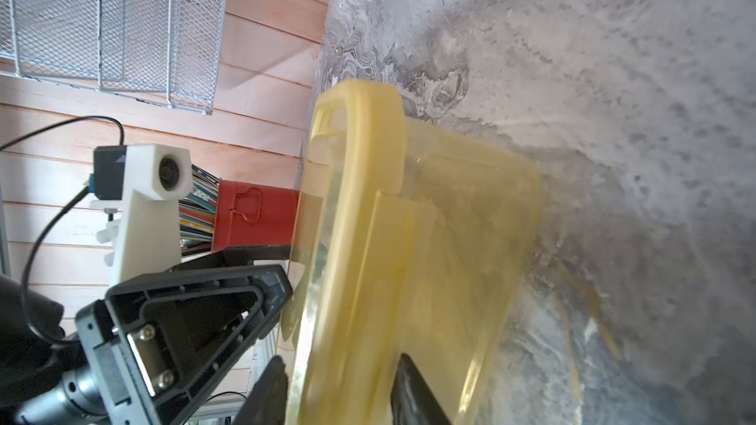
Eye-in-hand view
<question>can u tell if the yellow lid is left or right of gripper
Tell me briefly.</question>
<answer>Right, judging by the image.</answer>
